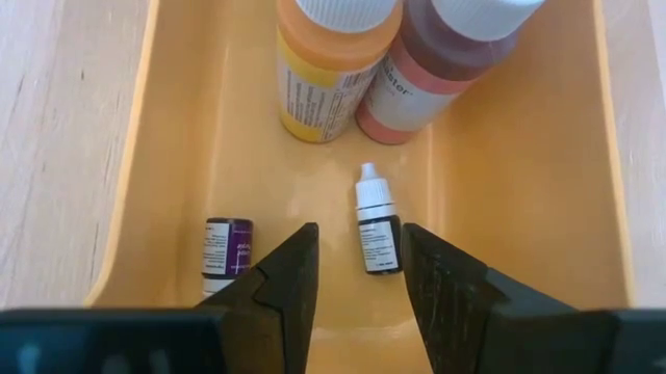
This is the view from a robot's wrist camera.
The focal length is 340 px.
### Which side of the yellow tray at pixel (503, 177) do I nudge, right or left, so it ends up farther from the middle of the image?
left

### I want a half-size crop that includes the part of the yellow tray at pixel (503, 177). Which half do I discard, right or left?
left

